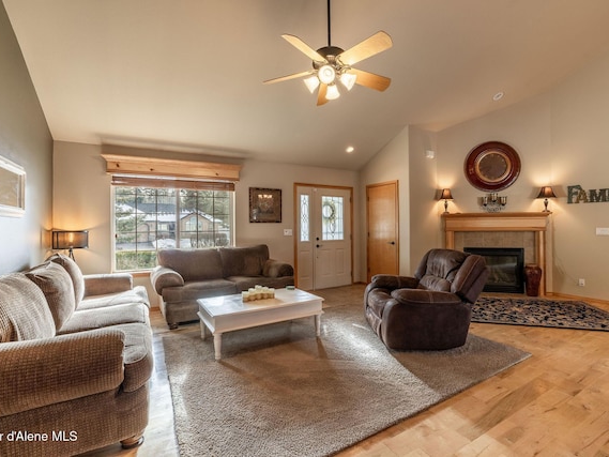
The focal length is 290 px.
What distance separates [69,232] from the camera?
3.60 metres

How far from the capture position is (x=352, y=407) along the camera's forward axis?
193cm

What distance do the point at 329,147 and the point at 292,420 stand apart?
14.0ft

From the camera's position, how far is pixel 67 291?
7.67 feet

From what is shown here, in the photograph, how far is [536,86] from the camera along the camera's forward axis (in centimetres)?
453

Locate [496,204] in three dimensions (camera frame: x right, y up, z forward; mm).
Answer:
(3397, 417, 5045)

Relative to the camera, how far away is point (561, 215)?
4.71 meters

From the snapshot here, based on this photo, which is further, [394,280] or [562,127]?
[562,127]

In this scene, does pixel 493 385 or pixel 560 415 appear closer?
pixel 560 415

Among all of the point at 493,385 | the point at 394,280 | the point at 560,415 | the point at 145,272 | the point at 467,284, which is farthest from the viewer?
the point at 145,272

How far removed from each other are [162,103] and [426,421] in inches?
161

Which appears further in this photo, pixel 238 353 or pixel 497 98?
pixel 497 98

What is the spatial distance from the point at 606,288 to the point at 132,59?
693 centimetres

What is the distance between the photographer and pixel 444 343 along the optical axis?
108 inches

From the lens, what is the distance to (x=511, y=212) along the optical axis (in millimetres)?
4916

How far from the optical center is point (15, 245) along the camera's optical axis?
2.67 metres

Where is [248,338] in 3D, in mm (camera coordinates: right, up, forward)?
(-596, -1190, 3127)

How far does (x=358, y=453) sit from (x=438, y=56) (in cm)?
400

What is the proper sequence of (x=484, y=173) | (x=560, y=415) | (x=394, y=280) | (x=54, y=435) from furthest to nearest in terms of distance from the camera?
(x=484, y=173) > (x=394, y=280) > (x=560, y=415) > (x=54, y=435)

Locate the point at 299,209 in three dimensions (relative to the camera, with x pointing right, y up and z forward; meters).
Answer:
(-0.09, 0.37, 5.55)

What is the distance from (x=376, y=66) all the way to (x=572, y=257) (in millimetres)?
4379

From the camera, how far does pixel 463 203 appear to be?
5.28 meters

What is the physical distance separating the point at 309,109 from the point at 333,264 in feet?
10.0
